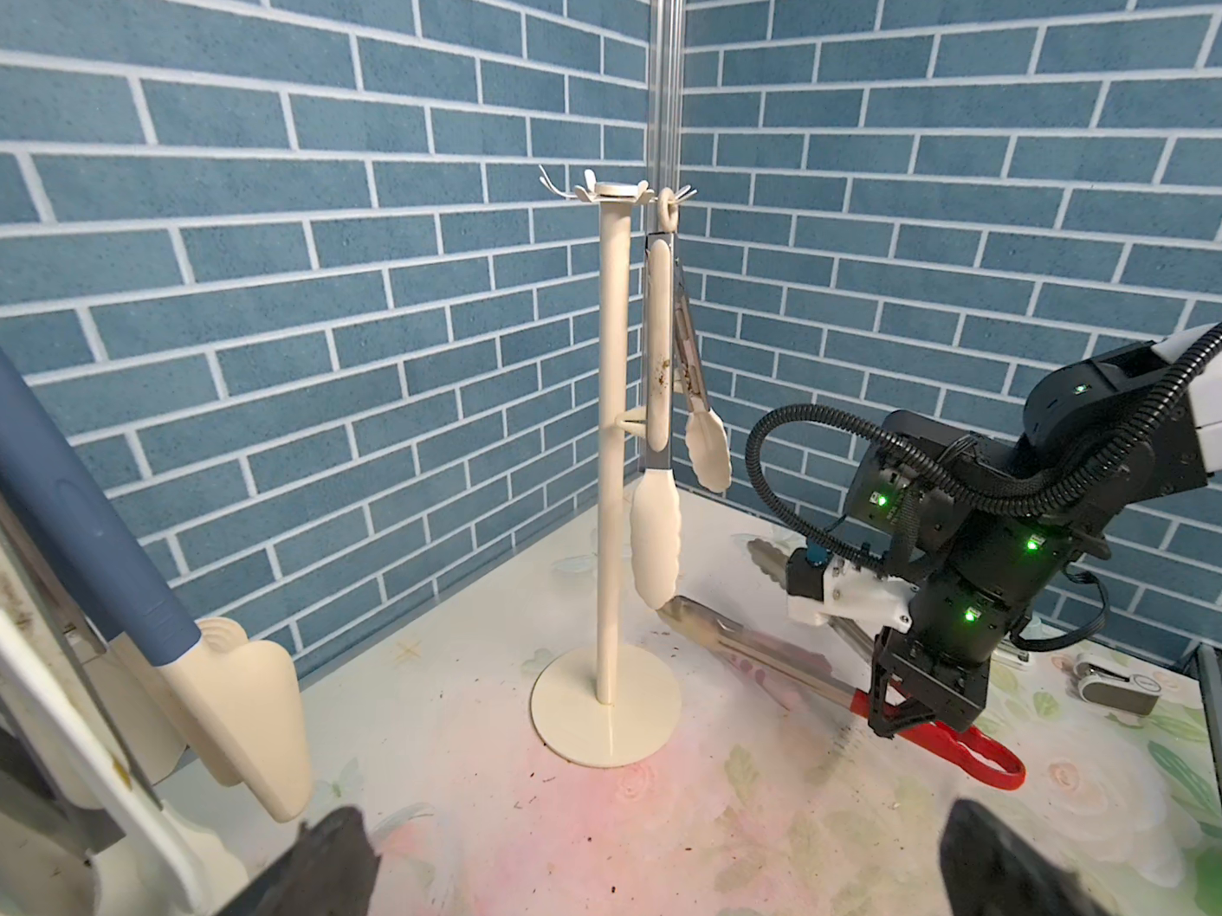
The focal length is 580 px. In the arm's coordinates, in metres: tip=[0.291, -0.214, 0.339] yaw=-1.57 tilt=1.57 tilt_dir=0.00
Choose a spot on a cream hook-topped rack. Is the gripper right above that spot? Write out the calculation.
Cream hook-topped rack: at (613, 462)
Going straight down, the gripper lands: below the image
Error right in the image ≈ -0.027 m
Error up in the image ≈ 0.307 m
Image right, in the arm's axes = (cos(yaw), sin(yaw)) = (cos(-1.57), sin(-1.57)) = (0.001, -1.000)
Image up, in the arm's axes = (-sin(yaw), cos(yaw)) = (1.000, 0.001)
Move = error right * image right + error up * image up = -0.027 * (0.001, -1.000) + 0.307 * (1.000, 0.001) = (0.307, 0.027) m
Target = tip + move = (0.291, -0.214) + (0.307, 0.027) = (0.598, -0.187) m
Length of the move = sqrt(0.307^2 + 0.027^2) = 0.308 m
Lined up (within 0.02 m)? 0.308 >= 0.02, so no
